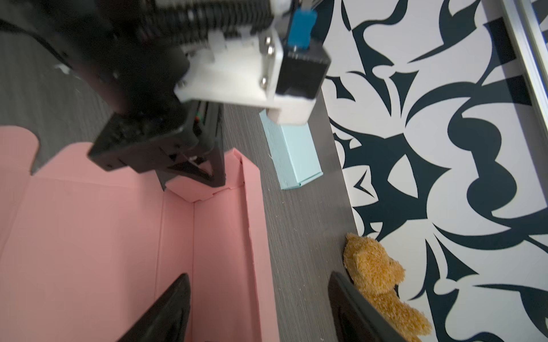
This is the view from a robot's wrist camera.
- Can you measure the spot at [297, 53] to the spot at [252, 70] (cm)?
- Around 2.8 cm
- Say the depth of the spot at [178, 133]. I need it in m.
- Around 0.100 m
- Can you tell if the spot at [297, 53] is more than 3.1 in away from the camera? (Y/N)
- Y
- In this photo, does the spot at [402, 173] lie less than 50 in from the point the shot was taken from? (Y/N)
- Y
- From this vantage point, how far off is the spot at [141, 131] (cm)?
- Around 10.8 cm
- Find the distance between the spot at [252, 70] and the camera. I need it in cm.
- Around 11.9 cm
